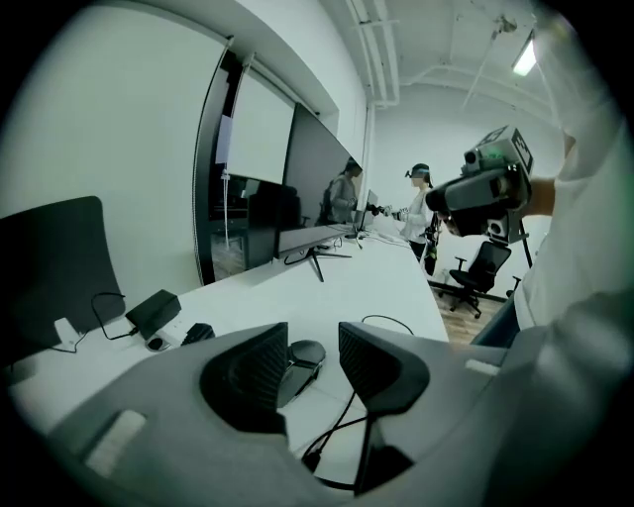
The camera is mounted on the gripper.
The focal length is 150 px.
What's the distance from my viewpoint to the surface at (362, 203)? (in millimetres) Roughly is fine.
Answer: About 2095 mm
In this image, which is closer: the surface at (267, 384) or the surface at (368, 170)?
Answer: The surface at (267, 384)
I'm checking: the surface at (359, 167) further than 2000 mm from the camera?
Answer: Nope
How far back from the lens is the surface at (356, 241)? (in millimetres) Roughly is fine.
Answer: About 1165 mm
